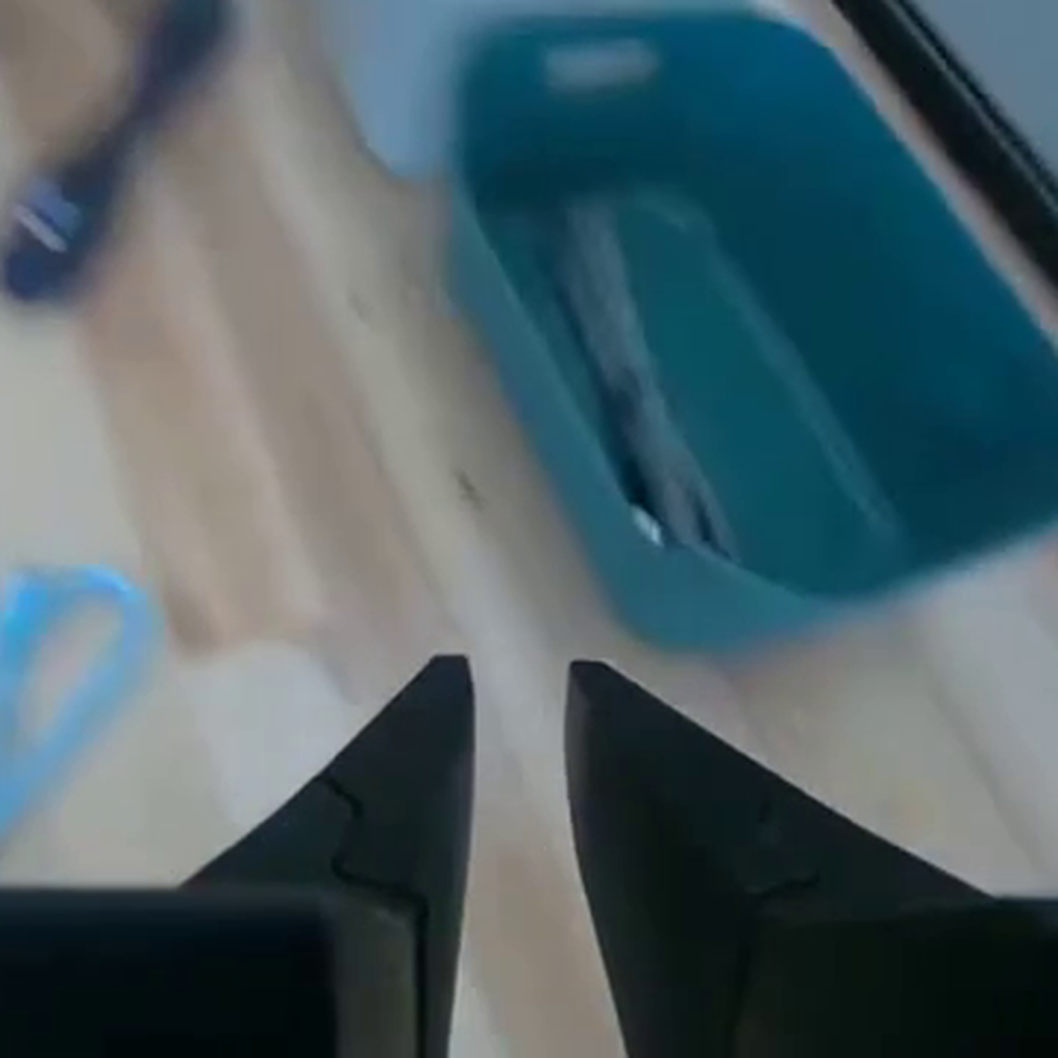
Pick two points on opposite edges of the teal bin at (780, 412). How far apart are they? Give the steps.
True size ≈ 14.4 cm
Edge pixels: (519, 405), (938, 191)
Apparent size = √((938 - 519)² + (405 - 191)²) = 470 px
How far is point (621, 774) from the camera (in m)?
0.082
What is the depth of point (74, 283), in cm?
32.4
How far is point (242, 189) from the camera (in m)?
0.365
